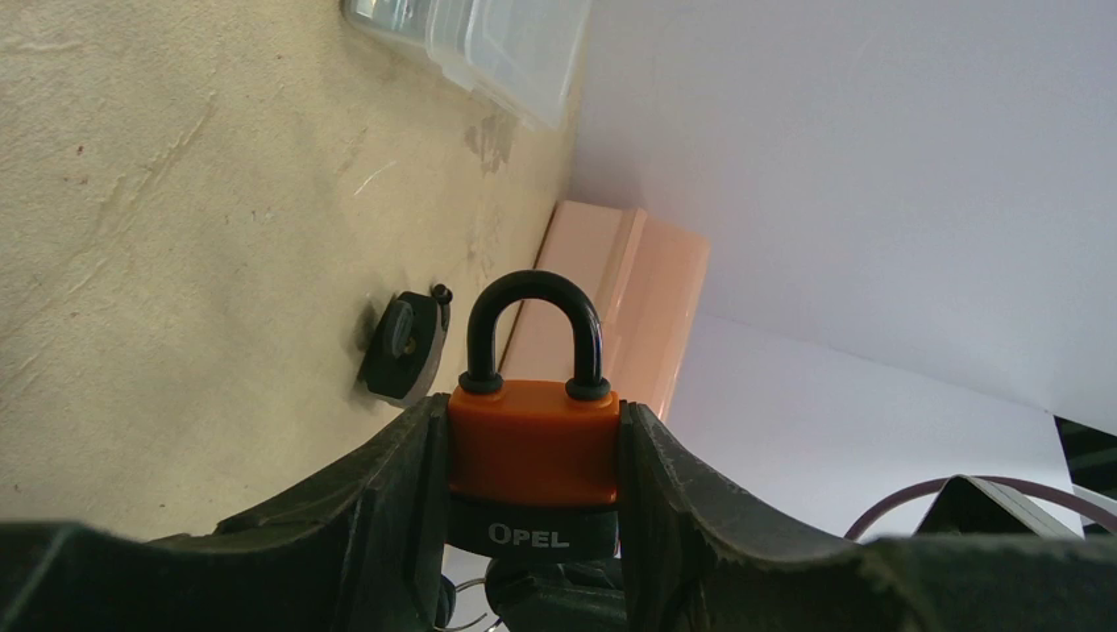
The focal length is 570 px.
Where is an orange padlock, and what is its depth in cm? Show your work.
Position in the image: (532, 428)
Edge pixels: (534, 270), (534, 561)
Size in pixels = 561 - 270 = 291 px
Actual size ≈ 6.8 cm
Depth = focal length × actual size / size in pixels = 570 × 6.8 / 291 = 13.3 cm
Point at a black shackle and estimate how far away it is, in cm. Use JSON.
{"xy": [528, 283], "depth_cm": 13.0}
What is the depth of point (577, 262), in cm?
72.3
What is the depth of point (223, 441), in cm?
19.1
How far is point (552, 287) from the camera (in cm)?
12.8
